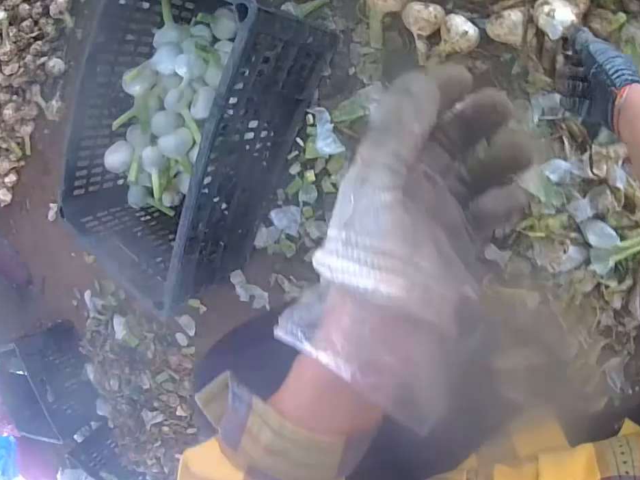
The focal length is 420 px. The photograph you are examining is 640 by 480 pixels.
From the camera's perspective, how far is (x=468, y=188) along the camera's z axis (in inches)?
8.51

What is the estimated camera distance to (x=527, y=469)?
0.244 metres

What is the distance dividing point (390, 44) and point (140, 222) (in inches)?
20.44

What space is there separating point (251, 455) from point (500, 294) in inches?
16.68

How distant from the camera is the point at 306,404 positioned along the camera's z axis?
0.701 feet

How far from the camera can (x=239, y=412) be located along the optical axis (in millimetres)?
256

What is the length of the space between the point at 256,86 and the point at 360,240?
0.385 m

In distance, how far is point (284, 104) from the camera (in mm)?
594

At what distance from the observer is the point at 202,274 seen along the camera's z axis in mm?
630

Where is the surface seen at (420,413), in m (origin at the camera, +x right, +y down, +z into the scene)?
(0.044, 0.083, 0.183)

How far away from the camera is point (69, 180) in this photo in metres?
0.622

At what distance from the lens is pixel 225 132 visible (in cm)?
49.7

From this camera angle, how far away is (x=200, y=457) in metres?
0.257

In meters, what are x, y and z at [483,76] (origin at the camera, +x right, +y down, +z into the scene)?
(0.219, -0.227, 0.517)

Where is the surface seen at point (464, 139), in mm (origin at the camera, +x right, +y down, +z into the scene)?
(76, -54, 211)
